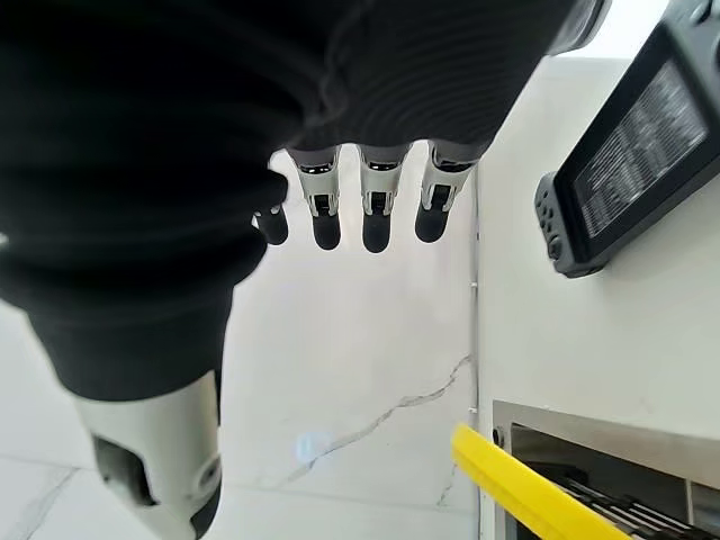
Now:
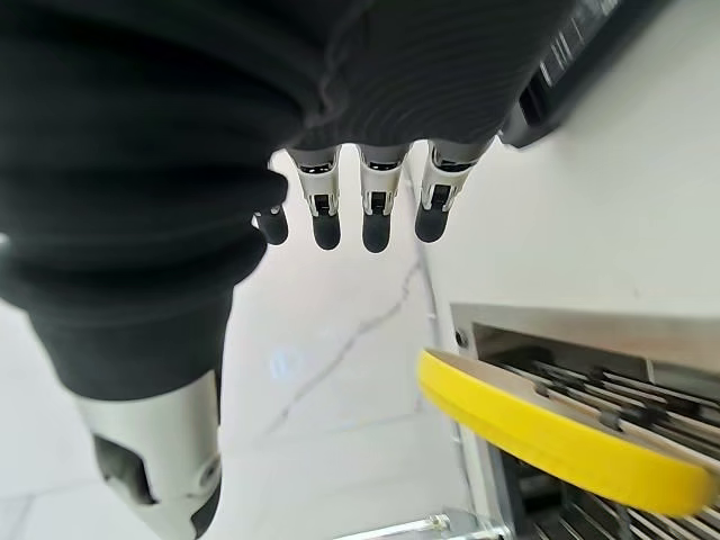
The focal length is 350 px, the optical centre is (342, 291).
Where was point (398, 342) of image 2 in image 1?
[434, 428]
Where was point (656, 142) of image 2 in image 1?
[671, 290]
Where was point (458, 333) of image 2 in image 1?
[496, 430]
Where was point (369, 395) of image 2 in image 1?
[394, 472]
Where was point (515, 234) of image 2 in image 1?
[562, 346]
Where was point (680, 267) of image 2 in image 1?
[683, 390]
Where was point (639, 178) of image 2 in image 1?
[658, 315]
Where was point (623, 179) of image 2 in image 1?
[648, 314]
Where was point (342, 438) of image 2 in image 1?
[358, 508]
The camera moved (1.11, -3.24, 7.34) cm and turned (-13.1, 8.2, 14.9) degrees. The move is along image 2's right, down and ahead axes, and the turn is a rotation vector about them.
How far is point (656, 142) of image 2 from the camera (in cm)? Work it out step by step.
In image 1: (671, 290)
Lens distortion: small
Corrected for the turn = (671, 290) rotated by (13.1, -8.2, -14.9) degrees = (581, 140)
Parallax in x = 581 - 656 = -75 px
Pixels from centre = 581 - 342 = 239 px
Depth = (focal length × move right - pixels from centre × move ahead) / parallax = (350 × 1.11 - 239 × 7.34) / (-75) = (388.5 - 1754.26) / (-75) = -1365.76 / (-75) = 18.2 cm
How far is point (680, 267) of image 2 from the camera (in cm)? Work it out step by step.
In image 1: (683, 390)
Lens distortion: small
Corrected for the turn = (683, 390) rotated by (13.1, -8.2, -14.9) degrees = (597, 229)
Parallax in x = 597 - 680 = -83 px
Pixels from centre = 597 - 342 = 255 px
Depth = (focal length × move right - pixels from centre × move ahead) / parallax = (350 × 1.11 - 255 × 7.34) / (-83) = (388.5 - 1871.7) / (-83) = -1483.2 / (-83) = 17.9 cm
